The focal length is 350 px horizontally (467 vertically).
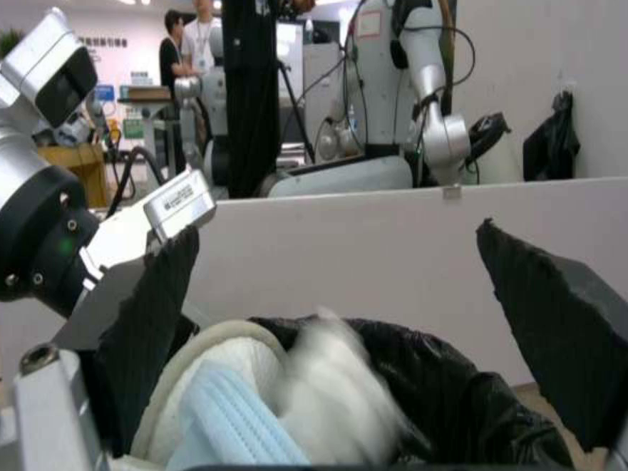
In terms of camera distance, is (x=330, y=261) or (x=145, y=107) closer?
(x=330, y=261)

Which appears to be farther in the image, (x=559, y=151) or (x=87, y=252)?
(x=559, y=151)

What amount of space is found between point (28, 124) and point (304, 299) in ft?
1.857

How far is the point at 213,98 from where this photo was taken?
2631 mm

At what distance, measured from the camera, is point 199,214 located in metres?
0.244

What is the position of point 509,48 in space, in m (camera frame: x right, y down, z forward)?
(0.939, -0.676, 1.669)

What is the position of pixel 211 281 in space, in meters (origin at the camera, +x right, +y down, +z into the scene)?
(-0.205, 0.068, 0.691)

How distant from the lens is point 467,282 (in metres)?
0.817

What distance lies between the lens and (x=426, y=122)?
90.7 centimetres

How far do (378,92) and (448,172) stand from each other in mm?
338

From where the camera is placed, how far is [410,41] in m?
0.975

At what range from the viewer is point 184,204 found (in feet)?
0.787

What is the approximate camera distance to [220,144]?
8.343ft

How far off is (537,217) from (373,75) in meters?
0.574

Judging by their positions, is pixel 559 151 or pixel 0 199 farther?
pixel 559 151

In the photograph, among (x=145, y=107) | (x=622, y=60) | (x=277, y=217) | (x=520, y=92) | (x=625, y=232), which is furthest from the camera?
(x=145, y=107)

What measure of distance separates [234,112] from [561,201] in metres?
1.659

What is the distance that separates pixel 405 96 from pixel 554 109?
71.8 centimetres

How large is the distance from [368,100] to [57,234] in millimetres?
1053

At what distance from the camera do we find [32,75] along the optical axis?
0.697ft

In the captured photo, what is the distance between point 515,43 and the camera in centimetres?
163.5

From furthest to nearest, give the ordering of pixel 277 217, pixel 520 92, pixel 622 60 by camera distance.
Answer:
pixel 520 92
pixel 622 60
pixel 277 217

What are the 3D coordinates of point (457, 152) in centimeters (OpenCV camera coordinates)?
(36.7, -16.0, 89.0)
